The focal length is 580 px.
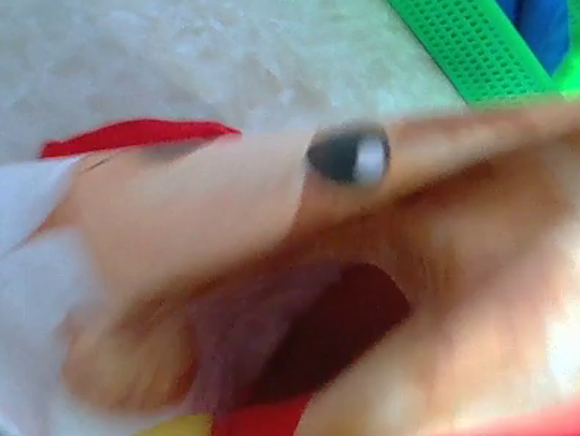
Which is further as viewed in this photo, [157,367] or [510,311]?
[157,367]

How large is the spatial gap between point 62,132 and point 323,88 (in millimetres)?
223

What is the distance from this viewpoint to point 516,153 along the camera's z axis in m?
0.071

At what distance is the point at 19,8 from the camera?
37.1cm

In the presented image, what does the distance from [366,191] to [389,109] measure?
1.552 feet

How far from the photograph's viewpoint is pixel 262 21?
1.560ft

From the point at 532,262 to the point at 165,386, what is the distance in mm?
68

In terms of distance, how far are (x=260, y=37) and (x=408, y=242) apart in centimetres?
42.3

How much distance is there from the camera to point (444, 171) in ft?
0.234

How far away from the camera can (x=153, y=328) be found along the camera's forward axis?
9.9cm

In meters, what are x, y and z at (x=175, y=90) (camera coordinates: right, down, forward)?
(-0.084, -0.093, 0.420)

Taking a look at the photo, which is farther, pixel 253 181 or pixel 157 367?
pixel 157 367

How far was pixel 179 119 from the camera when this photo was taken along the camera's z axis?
417 mm

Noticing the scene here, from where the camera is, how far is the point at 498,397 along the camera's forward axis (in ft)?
0.222

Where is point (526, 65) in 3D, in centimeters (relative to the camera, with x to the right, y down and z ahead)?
(18.7, -12.2, 48.5)

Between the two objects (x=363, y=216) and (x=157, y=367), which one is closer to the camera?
(x=363, y=216)

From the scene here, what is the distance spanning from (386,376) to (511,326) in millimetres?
15

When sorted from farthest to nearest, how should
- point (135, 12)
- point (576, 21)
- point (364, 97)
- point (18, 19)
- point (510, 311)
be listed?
point (576, 21), point (364, 97), point (135, 12), point (18, 19), point (510, 311)

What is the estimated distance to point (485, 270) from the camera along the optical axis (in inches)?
2.74

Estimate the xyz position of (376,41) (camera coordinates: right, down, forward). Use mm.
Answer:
(77, -159, 538)

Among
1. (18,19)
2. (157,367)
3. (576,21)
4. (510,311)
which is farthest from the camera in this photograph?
(576,21)

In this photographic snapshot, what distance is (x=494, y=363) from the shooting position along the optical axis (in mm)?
68

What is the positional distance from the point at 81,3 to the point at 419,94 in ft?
1.017
